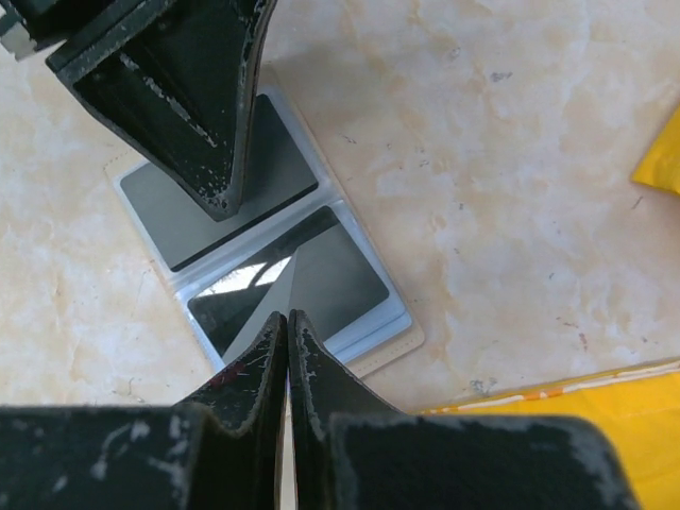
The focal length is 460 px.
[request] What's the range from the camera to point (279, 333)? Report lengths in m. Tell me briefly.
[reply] Relative to the camera, point (279, 333) sits at a depth of 0.119 m.
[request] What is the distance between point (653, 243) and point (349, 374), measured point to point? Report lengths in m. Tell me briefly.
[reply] Measured point to point, point (653, 243) and point (349, 374) are 0.208 m apart.
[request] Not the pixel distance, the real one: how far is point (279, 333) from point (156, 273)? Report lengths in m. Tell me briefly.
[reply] The real-world distance between point (279, 333) and point (156, 273) is approximately 0.135 m.
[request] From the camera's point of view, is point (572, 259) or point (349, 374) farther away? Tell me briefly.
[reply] Depth comparison of point (349, 374) and point (572, 259): the farther is point (572, 259).
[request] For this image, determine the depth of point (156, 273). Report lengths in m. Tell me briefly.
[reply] In camera coordinates, point (156, 273) has a depth of 0.229 m.
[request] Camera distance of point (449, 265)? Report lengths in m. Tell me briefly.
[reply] Measured from the camera, point (449, 265) is 0.233 m away.
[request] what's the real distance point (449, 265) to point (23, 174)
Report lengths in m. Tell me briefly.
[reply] Point (449, 265) and point (23, 174) are 0.227 m apart.
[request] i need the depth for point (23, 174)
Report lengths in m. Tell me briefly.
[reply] The depth of point (23, 174) is 0.229 m.
